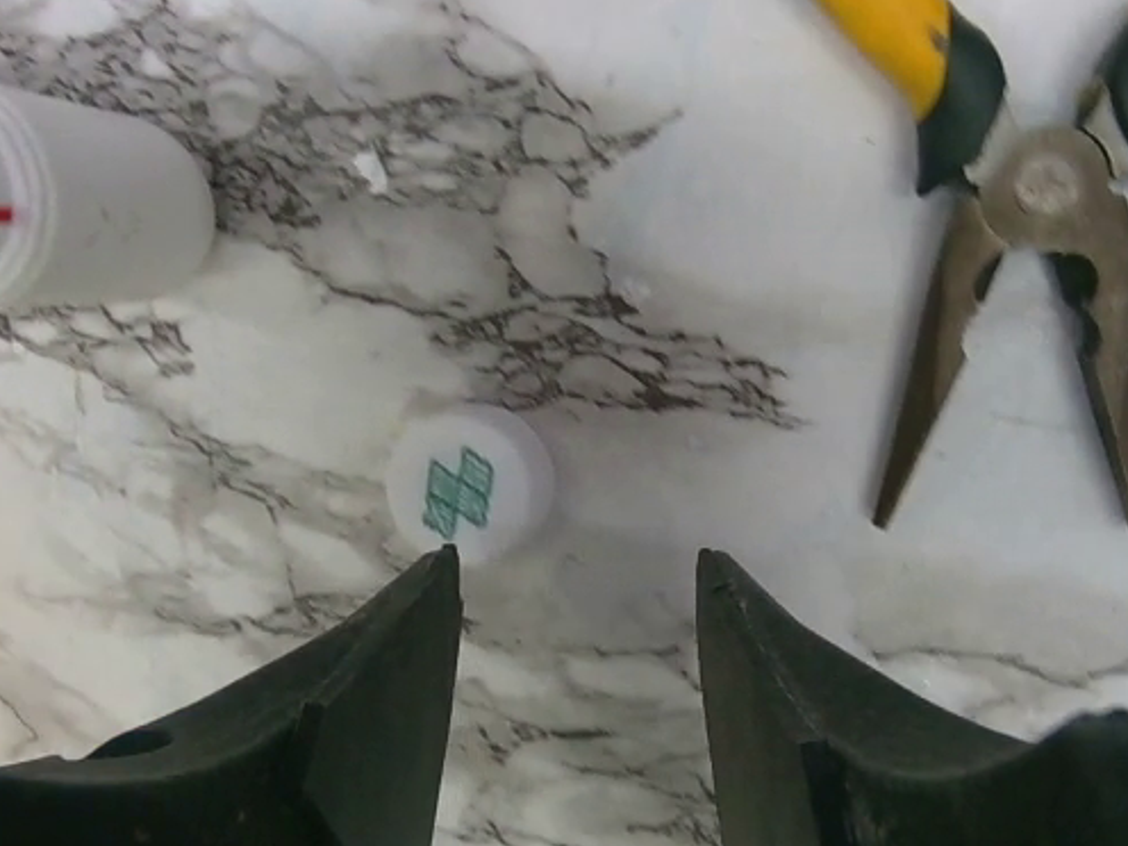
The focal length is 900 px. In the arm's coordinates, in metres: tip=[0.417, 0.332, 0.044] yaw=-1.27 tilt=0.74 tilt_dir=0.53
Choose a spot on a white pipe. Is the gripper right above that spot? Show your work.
White pipe: pixel (35, 192)
Going straight down, the gripper lands at: (606, 540)
Offset right in the image ≈ -0.071 m
Offset up in the image ≈ 0.062 m
Image right, in the arm's axes = (cos(yaw), sin(yaw)) = (cos(-1.27), sin(-1.27)) = (0.296, -0.955)
Image up, in the arm's axes = (-sin(yaw), cos(yaw)) = (0.955, 0.296)
Move = offset right · image right + offset up · image up = -0.071 · (0.296, -0.955) + 0.062 · (0.955, 0.296) = (0.038, 0.086) m
Target = tip + move = (0.417, 0.332) + (0.038, 0.086) = (0.455, 0.418) m
Distance to move = √(0.038² + 0.086²) = 0.094 m
Lined up (within 0.02 m)? 0.094 ≥ 0.02, so no
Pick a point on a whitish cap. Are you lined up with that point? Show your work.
Whitish cap: pixel (469, 483)
Going straight down, the gripper lands at: (606, 540)
Offset right in the image ≈ -0.023 m
Offset up in the image ≈ 0.013 m
Image right, in the arm's axes = (cos(yaw), sin(yaw)) = (cos(-1.27), sin(-1.27)) = (0.296, -0.955)
Image up, in the arm's axes = (-sin(yaw), cos(yaw)) = (0.955, 0.296)
Move = offset right · image right + offset up · image up = -0.023 · (0.296, -0.955) + 0.013 · (0.955, 0.296) = (0.006, 0.026) m
Target = tip + move = (0.417, 0.332) + (0.006, 0.026) = (0.423, 0.358) m
Distance to move = √(0.006² + 0.026²) = 0.027 m
Lined up (within 0.02 m)? 0.027 ≥ 0.02, so no
